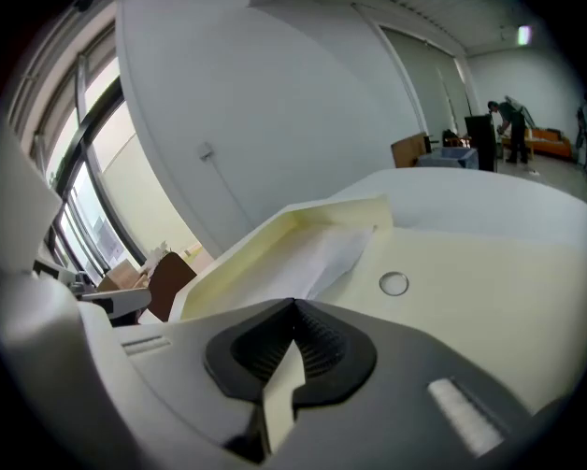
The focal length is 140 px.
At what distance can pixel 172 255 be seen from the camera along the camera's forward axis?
11.46 inches

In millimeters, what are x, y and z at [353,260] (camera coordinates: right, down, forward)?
(78, 33, 172)

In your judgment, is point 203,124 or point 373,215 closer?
point 373,215

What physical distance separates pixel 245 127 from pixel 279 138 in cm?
22.7

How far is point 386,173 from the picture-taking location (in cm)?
38.4

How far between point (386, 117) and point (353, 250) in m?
1.40

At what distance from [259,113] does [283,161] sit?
34.5 cm

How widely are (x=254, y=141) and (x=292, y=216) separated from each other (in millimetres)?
749

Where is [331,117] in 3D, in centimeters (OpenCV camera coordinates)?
(26.0, -81.4, 78.2)

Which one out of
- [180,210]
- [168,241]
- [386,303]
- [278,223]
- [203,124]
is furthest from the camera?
[168,241]

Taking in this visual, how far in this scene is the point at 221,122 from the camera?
66.6 centimetres

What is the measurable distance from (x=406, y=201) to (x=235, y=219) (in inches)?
36.08

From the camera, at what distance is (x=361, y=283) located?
14.3 centimetres

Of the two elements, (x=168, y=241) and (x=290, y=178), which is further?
(x=168, y=241)

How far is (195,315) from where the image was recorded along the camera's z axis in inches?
7.13

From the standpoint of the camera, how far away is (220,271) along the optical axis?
22.7 centimetres

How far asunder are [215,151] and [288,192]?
1.756 ft

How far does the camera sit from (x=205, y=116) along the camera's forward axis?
62.2 cm

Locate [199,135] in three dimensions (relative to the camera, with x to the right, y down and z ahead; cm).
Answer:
(-58.2, -61.1, 66.1)

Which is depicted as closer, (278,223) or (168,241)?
(278,223)

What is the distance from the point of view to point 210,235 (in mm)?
899

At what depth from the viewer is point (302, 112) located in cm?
73.8

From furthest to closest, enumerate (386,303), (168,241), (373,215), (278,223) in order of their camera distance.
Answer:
(168,241)
(278,223)
(373,215)
(386,303)
